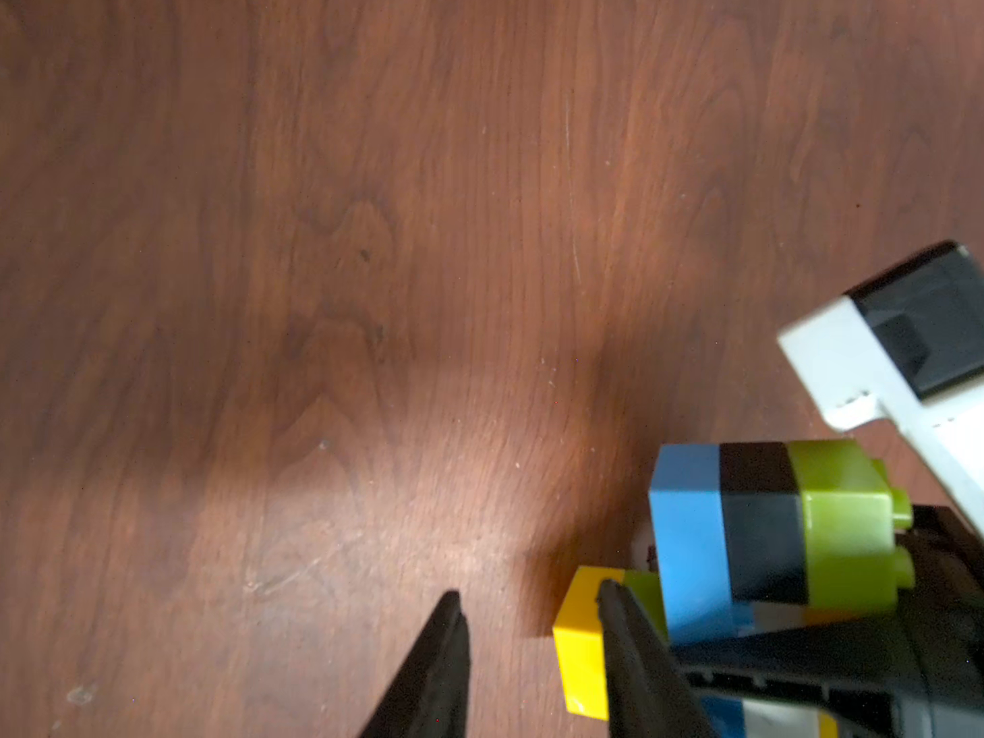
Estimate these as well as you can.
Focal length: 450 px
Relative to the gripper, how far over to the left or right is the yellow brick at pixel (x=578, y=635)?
Right 1.0 cm.
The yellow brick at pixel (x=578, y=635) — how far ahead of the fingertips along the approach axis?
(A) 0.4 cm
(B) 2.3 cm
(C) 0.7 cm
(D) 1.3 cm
(B) 2.3 cm
